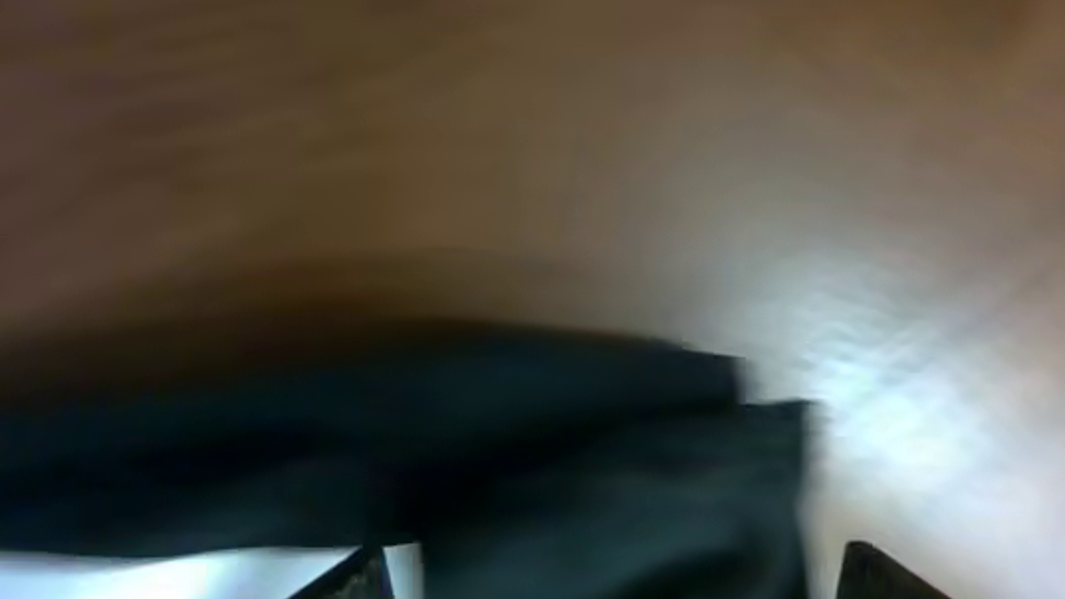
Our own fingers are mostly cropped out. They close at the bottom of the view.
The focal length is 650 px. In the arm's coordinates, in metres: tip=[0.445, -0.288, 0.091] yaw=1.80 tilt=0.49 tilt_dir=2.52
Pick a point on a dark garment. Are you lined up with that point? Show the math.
Dark garment: pixel (564, 455)
Spot straight below the gripper: (494, 426)
Offset right in the image ≈ 0.019 m
Offset up in the image ≈ -0.010 m
Image right, in the arm's axes = (cos(yaw), sin(yaw)) = (cos(1.80), sin(1.80)) = (-0.227, 0.974)
Image up, in the arm's axes = (-sin(yaw), cos(yaw)) = (-0.974, -0.227)
Move = offset right × image right + offset up × image up = 0.019 × (-0.227, 0.974) + (-0.010) × (-0.974, -0.227) = (0.005, 0.021) m
New position = tip + move = (0.445, -0.288) + (0.005, 0.021) = (0.450, -0.267) m
Length of the move = √(0.005² + 0.021²) = 0.022 m
Lined up (within 0.02 m)? 0.022 ≥ 0.02, so no
